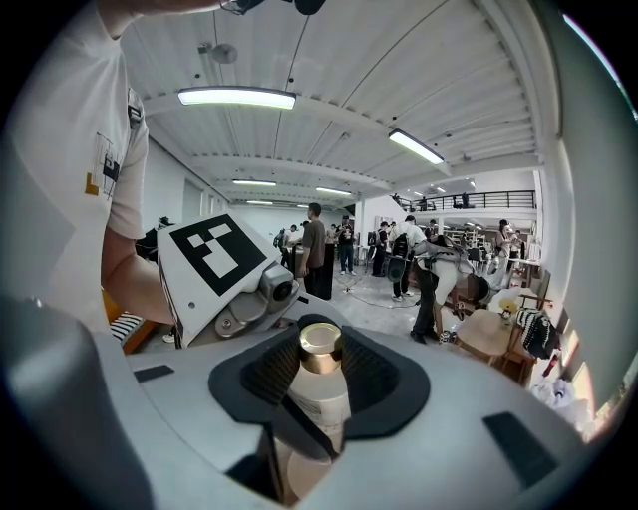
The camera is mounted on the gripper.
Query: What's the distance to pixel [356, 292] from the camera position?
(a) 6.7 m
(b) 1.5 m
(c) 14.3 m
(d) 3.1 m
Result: d
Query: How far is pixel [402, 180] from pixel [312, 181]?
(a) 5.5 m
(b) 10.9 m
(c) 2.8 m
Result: c
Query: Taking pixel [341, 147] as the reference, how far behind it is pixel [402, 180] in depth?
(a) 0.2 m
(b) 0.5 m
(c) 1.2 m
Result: c
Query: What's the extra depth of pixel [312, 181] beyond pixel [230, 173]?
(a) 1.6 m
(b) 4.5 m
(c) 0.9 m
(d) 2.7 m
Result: c
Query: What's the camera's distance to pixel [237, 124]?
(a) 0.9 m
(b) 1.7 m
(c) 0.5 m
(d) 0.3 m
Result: b
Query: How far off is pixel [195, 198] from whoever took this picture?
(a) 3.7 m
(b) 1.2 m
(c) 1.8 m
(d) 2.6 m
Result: a
